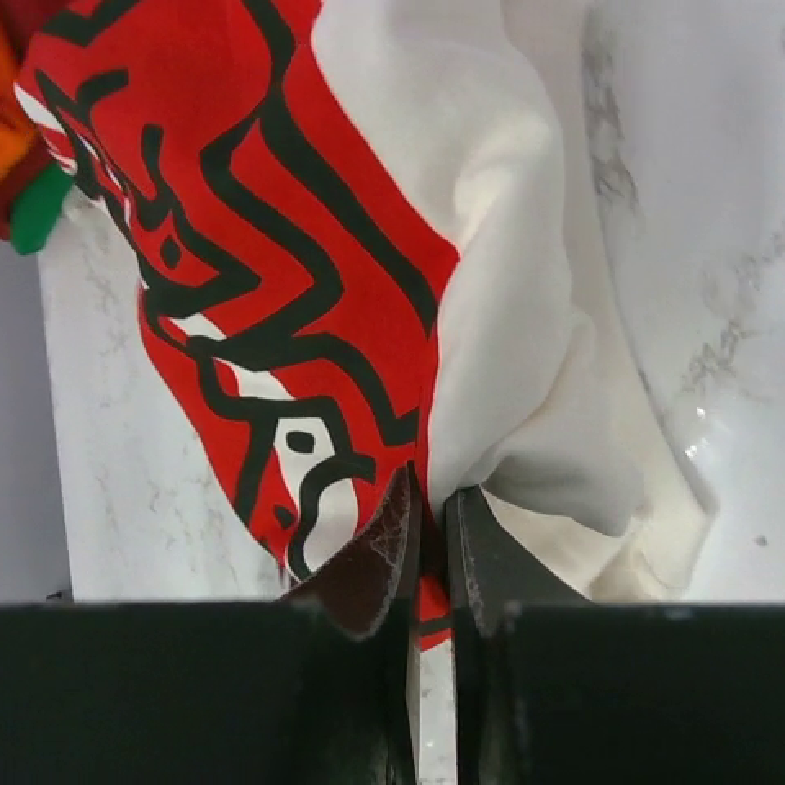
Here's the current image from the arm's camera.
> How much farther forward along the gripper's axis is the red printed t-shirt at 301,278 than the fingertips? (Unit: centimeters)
5.1
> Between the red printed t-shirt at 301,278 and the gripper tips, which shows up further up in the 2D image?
the red printed t-shirt at 301,278
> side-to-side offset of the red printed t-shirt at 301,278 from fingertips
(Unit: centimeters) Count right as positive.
-3.5
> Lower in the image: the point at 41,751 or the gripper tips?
the point at 41,751
